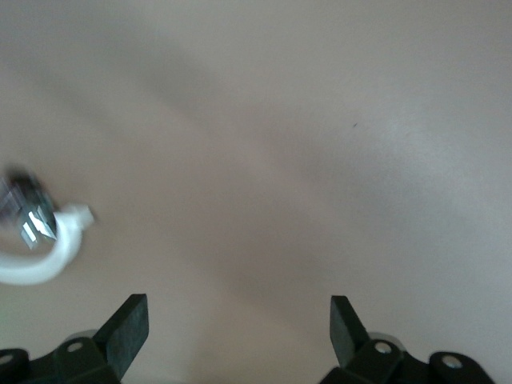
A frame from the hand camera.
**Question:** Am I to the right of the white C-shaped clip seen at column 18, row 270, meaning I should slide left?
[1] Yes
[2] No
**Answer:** [1] Yes

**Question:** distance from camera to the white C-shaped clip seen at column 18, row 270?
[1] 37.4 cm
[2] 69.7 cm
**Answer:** [1] 37.4 cm

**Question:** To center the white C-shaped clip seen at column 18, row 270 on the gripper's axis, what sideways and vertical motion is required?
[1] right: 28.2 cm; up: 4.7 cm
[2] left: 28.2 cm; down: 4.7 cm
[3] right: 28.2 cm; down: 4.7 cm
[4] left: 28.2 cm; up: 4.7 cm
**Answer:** [2] left: 28.2 cm; down: 4.7 cm

